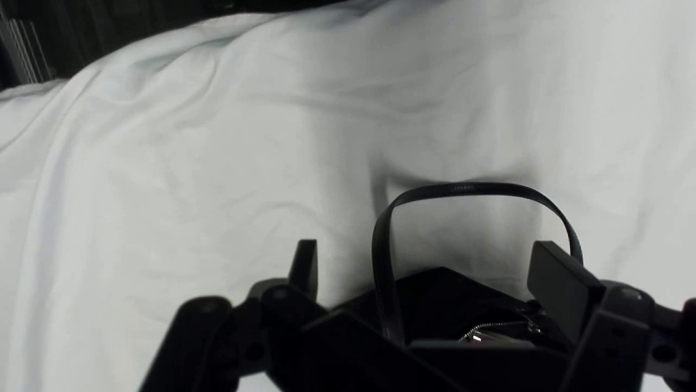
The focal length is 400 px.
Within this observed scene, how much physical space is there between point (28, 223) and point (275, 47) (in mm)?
332

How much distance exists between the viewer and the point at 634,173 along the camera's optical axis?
0.411 m

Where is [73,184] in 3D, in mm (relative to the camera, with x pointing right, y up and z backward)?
(-291, 14, -420)

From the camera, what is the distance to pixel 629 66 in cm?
37.8

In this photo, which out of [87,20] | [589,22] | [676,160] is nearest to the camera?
[589,22]

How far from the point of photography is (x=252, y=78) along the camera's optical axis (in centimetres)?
38.6

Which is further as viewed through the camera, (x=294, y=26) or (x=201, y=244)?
(x=201, y=244)

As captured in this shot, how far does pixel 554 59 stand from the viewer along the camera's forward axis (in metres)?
0.377

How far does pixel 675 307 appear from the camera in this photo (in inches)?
18.07

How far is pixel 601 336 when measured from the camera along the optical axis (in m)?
0.090

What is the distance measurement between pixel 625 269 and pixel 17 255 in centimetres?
68.2

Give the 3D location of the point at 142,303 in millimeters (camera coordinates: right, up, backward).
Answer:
(-242, -122, -465)

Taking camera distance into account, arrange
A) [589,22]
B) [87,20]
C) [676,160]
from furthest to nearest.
[87,20] > [676,160] > [589,22]

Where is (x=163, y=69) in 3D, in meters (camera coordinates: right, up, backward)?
(-0.179, 0.123, -0.383)

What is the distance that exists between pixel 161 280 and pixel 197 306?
1.301ft

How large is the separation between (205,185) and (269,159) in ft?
0.245

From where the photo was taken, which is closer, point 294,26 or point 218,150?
point 294,26

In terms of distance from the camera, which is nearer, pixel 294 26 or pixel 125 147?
pixel 294 26

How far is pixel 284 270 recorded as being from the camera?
45.0cm

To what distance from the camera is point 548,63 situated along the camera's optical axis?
379 mm

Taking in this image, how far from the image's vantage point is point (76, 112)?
0.396 meters

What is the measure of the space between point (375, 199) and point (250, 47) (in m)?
0.194

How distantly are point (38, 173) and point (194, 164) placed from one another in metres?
0.168
